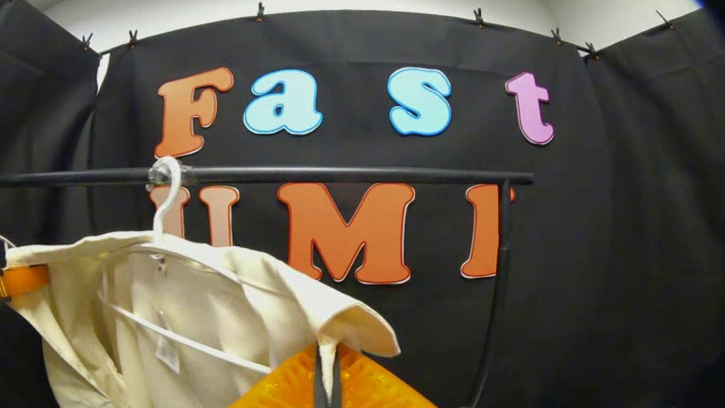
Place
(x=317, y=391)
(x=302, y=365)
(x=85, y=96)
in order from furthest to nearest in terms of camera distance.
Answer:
1. (x=85, y=96)
2. (x=302, y=365)
3. (x=317, y=391)

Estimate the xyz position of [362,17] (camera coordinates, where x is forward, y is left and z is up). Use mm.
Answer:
(930, -32, 803)

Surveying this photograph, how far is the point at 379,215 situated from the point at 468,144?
383mm

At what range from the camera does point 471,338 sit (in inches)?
33.65

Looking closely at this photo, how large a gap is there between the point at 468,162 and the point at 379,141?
0.936ft

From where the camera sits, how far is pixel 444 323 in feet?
2.790

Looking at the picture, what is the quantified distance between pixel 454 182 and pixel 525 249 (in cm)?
69.8

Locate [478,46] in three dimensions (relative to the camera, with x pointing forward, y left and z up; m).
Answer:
(0.918, -0.464, 0.661)

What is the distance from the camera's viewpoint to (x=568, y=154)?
91.1cm

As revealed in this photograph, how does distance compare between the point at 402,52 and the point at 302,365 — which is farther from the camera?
the point at 402,52

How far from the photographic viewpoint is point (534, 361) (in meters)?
0.871

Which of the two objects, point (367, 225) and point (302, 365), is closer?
point (302, 365)

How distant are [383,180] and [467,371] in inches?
36.71

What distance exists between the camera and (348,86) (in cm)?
89.1

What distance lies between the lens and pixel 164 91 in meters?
0.859

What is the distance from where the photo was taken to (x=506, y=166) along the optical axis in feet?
2.930

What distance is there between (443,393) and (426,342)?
0.283 metres

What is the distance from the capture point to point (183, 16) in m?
0.907

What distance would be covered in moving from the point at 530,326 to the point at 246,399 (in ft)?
3.640

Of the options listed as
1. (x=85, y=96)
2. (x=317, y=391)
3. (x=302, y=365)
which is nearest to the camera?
(x=317, y=391)

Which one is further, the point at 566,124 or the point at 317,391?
the point at 566,124

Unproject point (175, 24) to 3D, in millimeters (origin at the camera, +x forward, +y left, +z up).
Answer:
(902, 799, 925)

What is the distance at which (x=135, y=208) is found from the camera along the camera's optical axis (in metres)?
0.798
